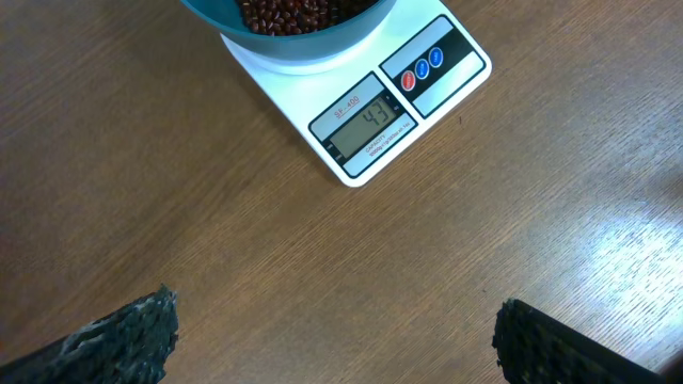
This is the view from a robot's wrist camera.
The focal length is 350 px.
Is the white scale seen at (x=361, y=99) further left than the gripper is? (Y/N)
N
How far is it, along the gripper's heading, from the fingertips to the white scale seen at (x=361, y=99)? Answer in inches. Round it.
That'd be 8 in.
